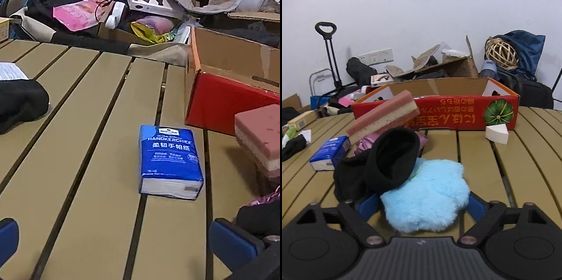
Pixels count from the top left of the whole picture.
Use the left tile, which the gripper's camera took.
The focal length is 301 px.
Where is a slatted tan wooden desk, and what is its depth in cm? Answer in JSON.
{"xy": [76, 127], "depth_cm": 32.4}
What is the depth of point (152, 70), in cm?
47.6
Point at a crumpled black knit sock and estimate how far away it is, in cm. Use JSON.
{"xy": [0, 107], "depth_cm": 29.8}
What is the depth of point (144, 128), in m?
0.291
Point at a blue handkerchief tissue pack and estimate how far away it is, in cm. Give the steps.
Pixel: (170, 155)
Endpoints: (140, 162), (200, 162)
Span in pixels = 200 - 140 = 60 px
Actual span ≈ 5.4 cm
Depth = focal length · actual span / span in pixels = 301 · 5.4 / 60 = 27.1 cm
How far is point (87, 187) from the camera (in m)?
0.255
